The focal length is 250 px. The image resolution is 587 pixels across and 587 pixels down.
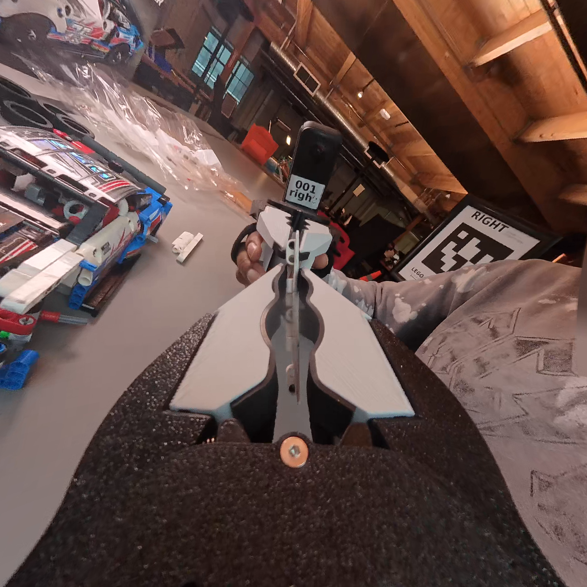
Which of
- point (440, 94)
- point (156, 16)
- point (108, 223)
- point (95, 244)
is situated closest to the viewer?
point (95, 244)

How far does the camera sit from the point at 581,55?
1981mm

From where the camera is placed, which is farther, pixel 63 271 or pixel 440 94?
pixel 440 94

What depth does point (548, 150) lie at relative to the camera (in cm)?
350.0

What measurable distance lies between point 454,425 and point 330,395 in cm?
3.0

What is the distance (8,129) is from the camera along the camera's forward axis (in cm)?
16.1

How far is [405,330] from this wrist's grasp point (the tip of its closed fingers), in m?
0.307

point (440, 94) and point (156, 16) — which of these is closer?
point (156, 16)

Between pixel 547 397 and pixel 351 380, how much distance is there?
234 mm

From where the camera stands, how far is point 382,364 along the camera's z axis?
0.076 meters

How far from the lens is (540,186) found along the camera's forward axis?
12.205 ft

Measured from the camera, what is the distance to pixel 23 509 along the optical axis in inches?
4.06

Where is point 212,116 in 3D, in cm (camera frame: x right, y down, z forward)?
(-90.0, -196.8, 274.0)

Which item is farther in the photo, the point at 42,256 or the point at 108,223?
the point at 108,223

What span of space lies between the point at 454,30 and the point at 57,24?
4377 mm

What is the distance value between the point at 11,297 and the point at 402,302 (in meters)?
0.425

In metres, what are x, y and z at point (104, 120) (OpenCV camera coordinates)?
(-0.338, -0.310, 0.441)

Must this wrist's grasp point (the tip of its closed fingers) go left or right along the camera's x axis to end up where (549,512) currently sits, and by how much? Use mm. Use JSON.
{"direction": "right", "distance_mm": 168}

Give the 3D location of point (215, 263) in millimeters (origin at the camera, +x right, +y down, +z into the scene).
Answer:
(-117, -46, 371)

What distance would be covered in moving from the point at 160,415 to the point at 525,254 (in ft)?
2.618

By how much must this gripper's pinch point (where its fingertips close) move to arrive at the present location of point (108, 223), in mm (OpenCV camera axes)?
(-147, -41, 44)

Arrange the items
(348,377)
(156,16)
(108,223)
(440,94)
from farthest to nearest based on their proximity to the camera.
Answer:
(440,94)
(156,16)
(108,223)
(348,377)

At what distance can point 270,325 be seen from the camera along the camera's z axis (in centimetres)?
10.0

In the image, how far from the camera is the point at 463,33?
295.6cm

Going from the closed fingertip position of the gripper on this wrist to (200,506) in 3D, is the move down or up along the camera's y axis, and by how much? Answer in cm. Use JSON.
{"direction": "down", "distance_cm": 5.2}

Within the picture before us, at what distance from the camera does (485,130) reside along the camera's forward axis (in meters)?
3.391

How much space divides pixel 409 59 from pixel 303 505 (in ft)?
14.690
